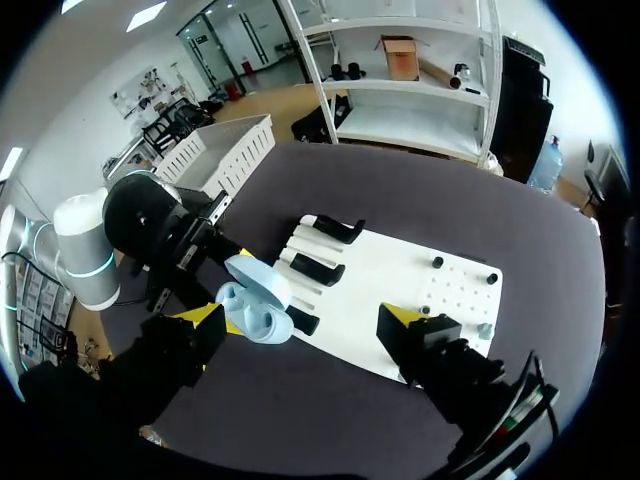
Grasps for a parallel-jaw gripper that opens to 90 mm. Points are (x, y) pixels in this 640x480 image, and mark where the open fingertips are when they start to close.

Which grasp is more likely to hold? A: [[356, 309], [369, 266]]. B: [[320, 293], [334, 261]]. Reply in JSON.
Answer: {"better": "B", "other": "misses"}

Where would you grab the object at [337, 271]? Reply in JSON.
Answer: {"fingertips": [[312, 290], [327, 259]]}

